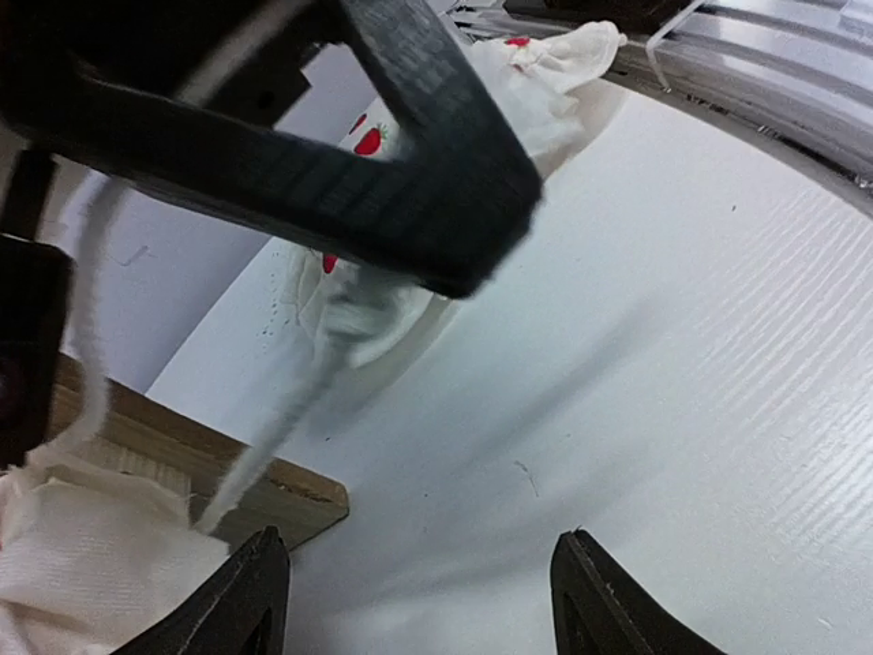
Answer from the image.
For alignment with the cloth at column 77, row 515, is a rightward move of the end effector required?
no

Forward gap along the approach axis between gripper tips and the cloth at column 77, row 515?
0.7 cm

